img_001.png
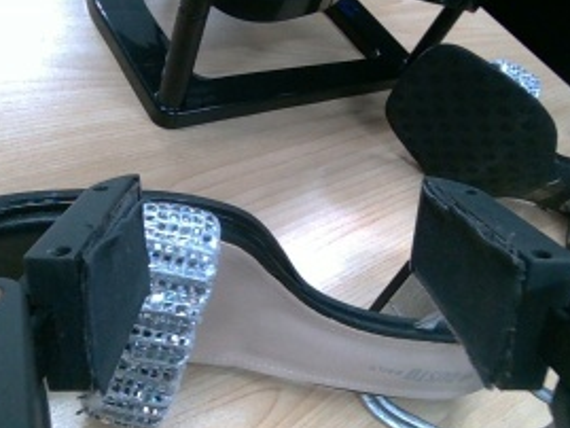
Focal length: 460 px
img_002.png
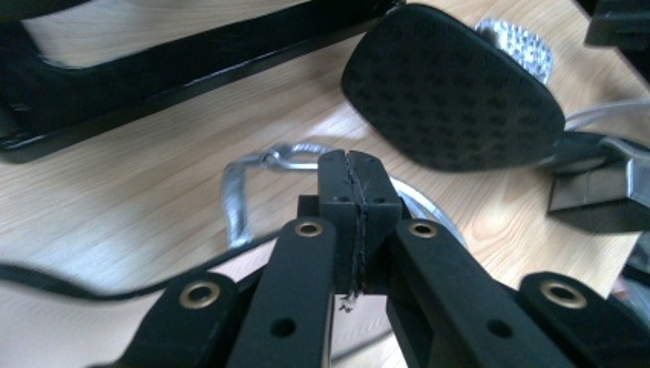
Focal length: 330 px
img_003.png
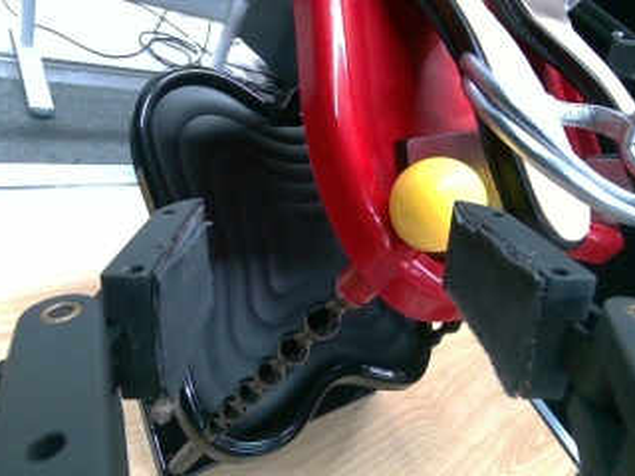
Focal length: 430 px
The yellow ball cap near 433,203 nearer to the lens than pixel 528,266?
no

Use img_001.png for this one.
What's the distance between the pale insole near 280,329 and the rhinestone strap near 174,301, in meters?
0.070 meters

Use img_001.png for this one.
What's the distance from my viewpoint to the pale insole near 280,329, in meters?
0.193 meters

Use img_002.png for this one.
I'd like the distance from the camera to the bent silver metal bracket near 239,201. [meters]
0.175 meters

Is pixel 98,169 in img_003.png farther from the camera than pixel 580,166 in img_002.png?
yes

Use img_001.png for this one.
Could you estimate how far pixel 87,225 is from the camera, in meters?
0.080 meters

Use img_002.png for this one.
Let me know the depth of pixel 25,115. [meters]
0.143 meters

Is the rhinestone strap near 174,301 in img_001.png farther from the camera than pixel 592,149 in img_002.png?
no

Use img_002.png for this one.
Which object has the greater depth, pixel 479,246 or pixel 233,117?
pixel 479,246

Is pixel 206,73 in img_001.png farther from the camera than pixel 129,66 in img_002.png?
yes

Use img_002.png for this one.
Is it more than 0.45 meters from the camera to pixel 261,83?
no

